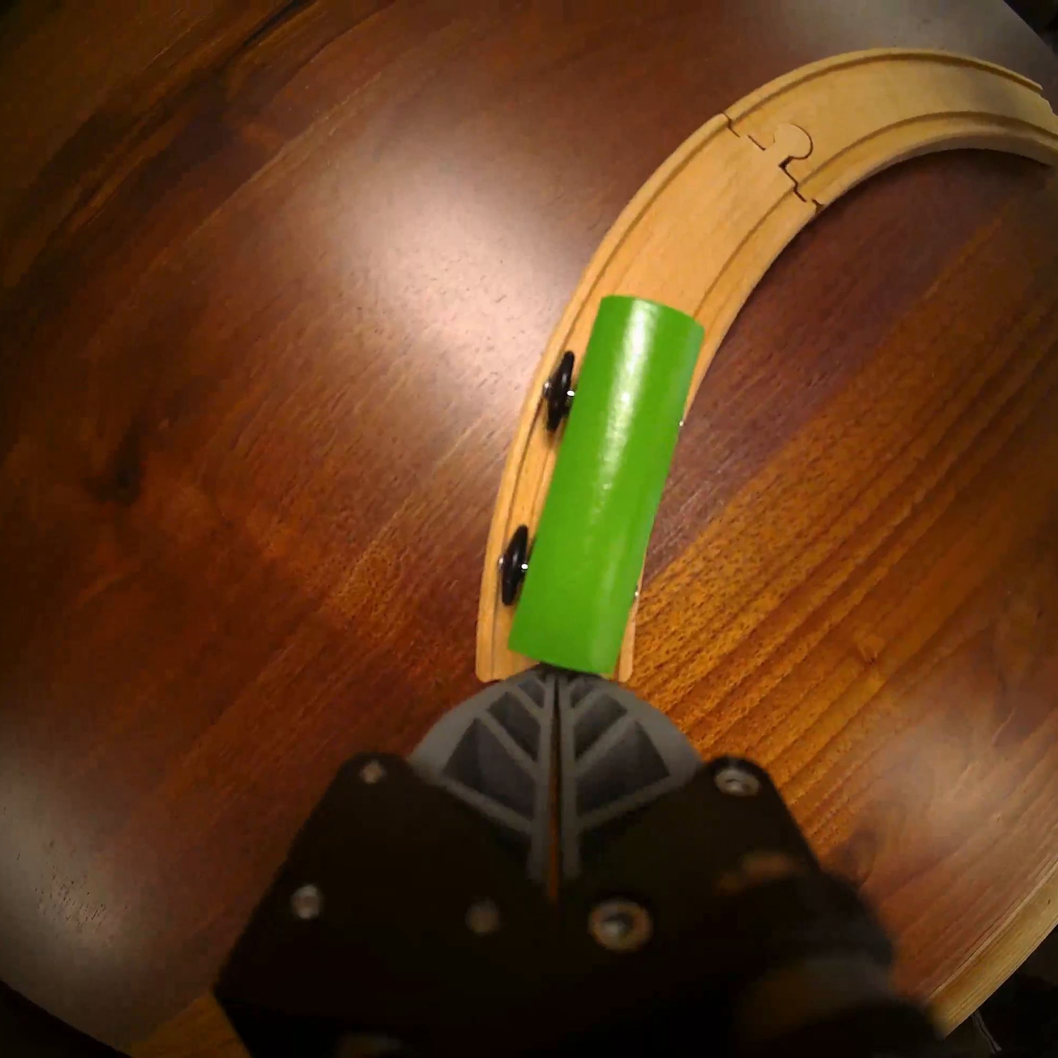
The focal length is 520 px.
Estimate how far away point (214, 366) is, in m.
0.135
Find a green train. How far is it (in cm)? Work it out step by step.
Position in the image: (602, 480)
Endpoints: (545, 662), (641, 299)
Apparent size = sqrt((641 - 545)^2 + (662 - 299)^2) = 375 px
Physical size: about 8.3 cm
Distance from the camera = focal length * physical size / apparent size = 520 * 8.3 / 375 = 11.5 cm
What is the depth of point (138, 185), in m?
0.131
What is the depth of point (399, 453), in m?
0.139
